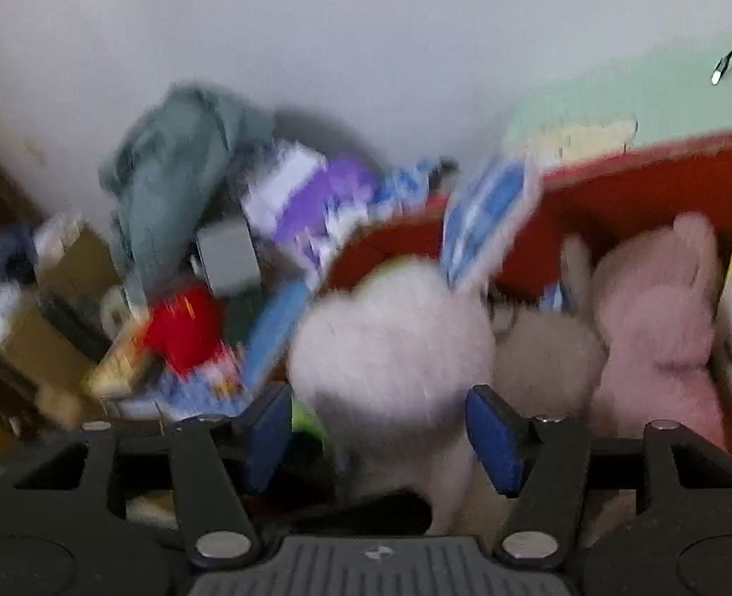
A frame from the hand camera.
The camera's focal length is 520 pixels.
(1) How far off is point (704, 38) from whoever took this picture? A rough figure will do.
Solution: ~18 inches
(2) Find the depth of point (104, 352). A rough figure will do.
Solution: ~38 inches
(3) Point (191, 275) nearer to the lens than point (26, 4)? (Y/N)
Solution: Y
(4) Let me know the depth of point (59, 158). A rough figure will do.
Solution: ~57 inches
